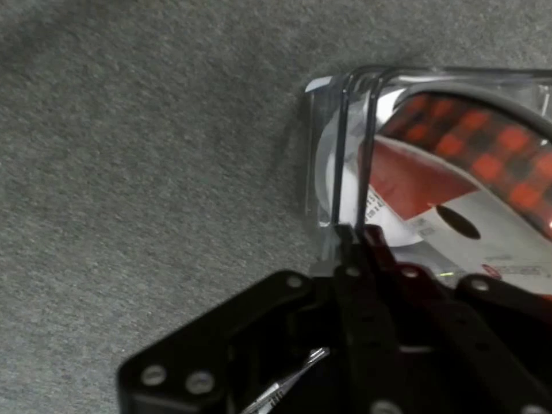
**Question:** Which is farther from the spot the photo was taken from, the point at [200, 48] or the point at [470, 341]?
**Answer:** point at [200, 48]

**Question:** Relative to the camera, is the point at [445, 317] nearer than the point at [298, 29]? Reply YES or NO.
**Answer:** YES

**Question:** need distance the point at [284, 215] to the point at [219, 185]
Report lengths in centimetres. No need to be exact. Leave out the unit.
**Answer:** 5

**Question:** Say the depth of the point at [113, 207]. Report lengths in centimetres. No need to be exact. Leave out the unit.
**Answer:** 23

